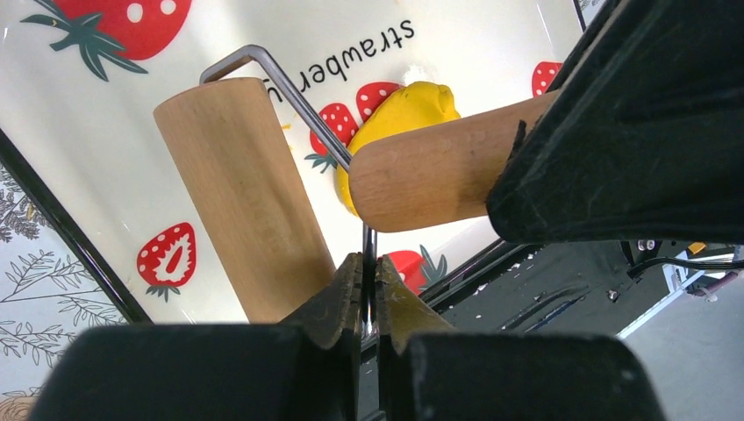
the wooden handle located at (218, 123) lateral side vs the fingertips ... left
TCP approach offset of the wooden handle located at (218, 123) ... 0.6 in
